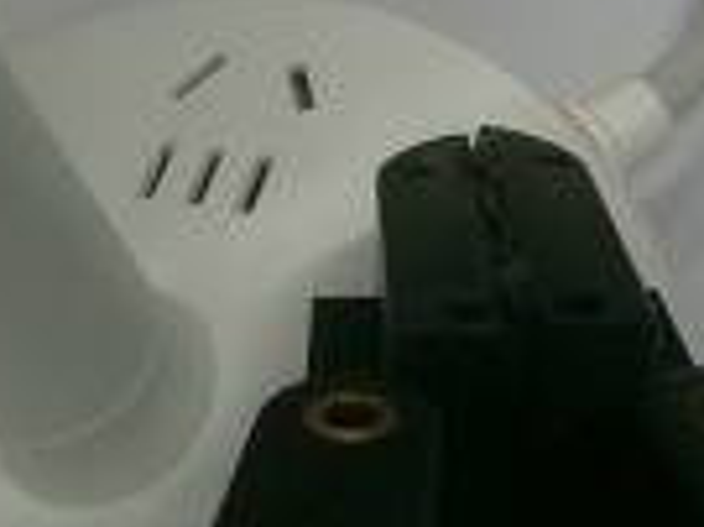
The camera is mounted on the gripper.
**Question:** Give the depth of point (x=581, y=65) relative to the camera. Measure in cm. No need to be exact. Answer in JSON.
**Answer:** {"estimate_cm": 17}

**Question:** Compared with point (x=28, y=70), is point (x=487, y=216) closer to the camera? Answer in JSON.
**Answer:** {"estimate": true}

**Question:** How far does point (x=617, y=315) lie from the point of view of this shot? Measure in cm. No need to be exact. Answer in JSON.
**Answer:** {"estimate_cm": 8}

